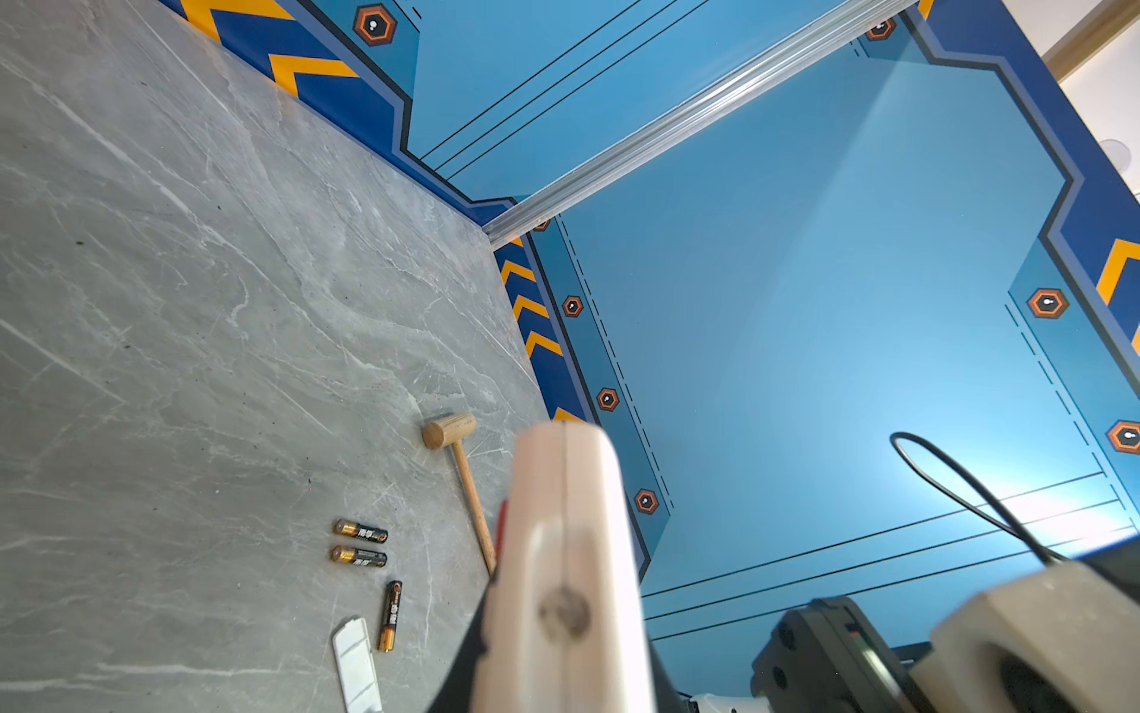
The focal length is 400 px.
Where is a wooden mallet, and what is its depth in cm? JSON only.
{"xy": [445, 432], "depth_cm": 41.9}
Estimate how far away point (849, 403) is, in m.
0.673
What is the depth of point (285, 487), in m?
0.277
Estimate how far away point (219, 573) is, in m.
0.226
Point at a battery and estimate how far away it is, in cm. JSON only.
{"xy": [346, 528], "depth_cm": 29.8}
